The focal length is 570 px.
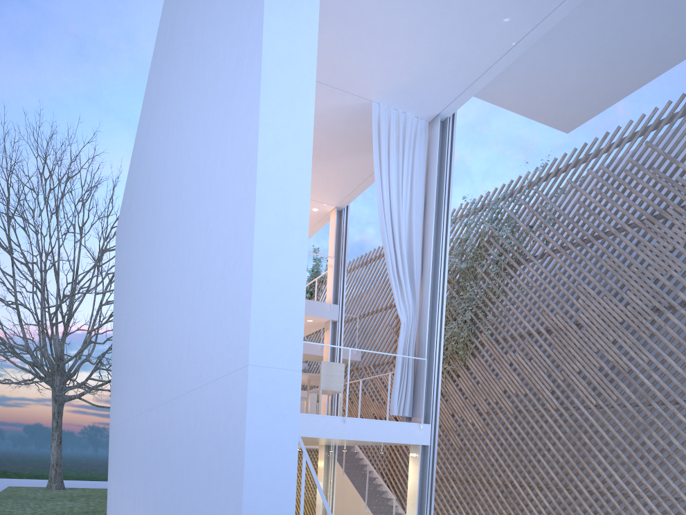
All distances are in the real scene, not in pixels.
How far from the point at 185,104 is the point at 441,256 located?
2087mm

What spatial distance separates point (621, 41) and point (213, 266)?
3.44m

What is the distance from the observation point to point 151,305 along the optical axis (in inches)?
178

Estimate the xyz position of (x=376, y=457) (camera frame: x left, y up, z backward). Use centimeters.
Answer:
(-47, -263, -761)

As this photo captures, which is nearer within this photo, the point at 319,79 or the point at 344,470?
the point at 319,79

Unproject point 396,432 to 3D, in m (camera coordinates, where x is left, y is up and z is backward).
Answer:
(-0.41, -1.25, -4.17)

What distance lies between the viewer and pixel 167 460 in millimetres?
3244

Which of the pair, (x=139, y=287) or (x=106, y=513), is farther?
(x=106, y=513)

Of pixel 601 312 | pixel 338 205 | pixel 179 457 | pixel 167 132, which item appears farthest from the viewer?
pixel 338 205

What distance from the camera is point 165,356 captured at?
12.1 feet

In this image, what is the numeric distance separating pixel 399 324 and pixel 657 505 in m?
4.24

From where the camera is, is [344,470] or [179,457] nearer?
[179,457]

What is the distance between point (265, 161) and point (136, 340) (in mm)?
3890

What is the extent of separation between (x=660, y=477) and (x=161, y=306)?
4094mm

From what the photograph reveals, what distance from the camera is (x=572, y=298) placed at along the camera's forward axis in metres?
5.65

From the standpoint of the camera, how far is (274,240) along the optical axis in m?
2.07

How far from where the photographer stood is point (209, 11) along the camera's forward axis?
327cm

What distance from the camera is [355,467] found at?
7.54m

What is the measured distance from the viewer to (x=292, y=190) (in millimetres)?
2155

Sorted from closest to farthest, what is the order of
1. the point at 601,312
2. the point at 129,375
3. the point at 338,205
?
the point at 601,312 → the point at 129,375 → the point at 338,205

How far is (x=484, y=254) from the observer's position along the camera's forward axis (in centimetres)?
682

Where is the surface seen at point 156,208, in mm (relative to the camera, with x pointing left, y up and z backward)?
(1399, 329, -4716)

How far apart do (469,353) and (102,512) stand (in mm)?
6537
